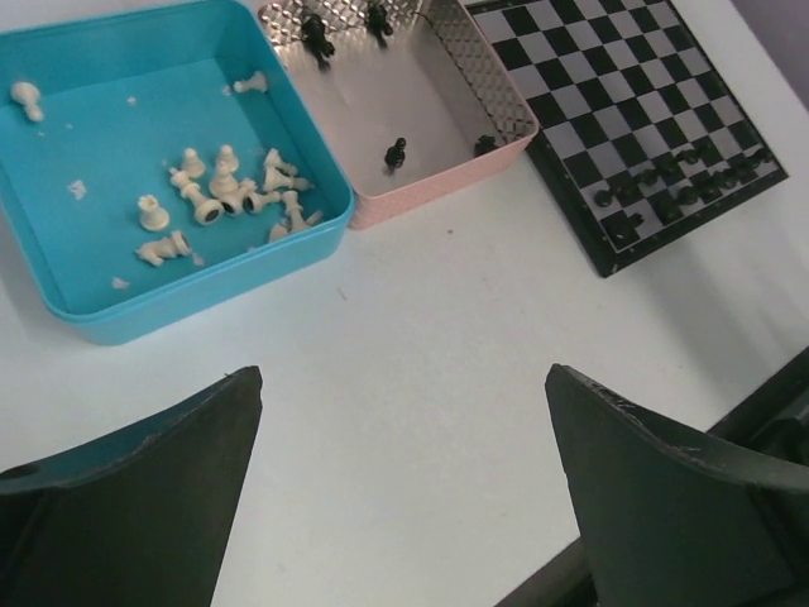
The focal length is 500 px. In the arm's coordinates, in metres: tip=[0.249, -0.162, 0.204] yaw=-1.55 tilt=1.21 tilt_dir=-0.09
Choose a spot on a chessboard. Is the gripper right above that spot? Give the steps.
Chessboard: pixel (647, 148)
Where the gripper would land: (324, 421)
Gap right in the picture: about 0.292 m
Gap up in the picture: about 0.260 m
Picture right, in the arm's axes = (cos(yaw), sin(yaw)) = (cos(-1.55), sin(-1.55)) = (0.021, -1.000)
Picture up, in the arm's axes = (-sin(yaw), cos(yaw)) = (1.000, 0.021)
Move = gap right * picture right + gap up * picture up = 0.292 * (0.021, -1.000) + 0.260 * (1.000, 0.021) = (0.266, -0.287) m
Target = tip + move = (0.249, -0.162) + (0.266, -0.287) = (0.515, -0.449) m
Length of the move = sqrt(0.266^2 + (-0.287)^2) = 0.391 m
Lined up (within 0.02 m)? 0.391 >= 0.02, so no
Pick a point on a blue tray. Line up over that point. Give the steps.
Blue tray: pixel (133, 85)
Where the gripper would land: (324, 421)
Gap right in the picture: about -0.151 m
Gap up in the picture: about 0.234 m
Picture right, in the arm's axes = (cos(yaw), sin(yaw)) = (cos(-1.55), sin(-1.55)) = (0.021, -1.000)
Picture up, in the arm's axes = (-sin(yaw), cos(yaw)) = (1.000, 0.021)
Move = gap right * picture right + gap up * picture up = -0.151 * (0.021, -1.000) + 0.234 * (1.000, 0.021) = (0.231, 0.156) m
Target = tip + move = (0.249, -0.162) + (0.231, 0.156) = (0.480, -0.006) m
Length of the move = sqrt(0.231^2 + 0.156^2) = 0.279 m
Lined up before moving (within 0.02 m)? 0.279 >= 0.02, so no
